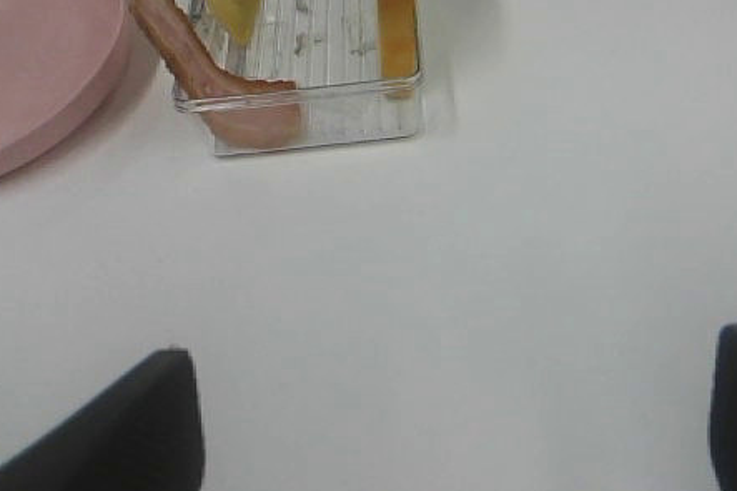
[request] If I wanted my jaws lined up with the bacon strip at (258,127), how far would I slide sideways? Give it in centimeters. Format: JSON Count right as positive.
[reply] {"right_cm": -9.7}
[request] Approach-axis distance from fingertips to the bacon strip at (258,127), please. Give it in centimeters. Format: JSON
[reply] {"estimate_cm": 34.1}
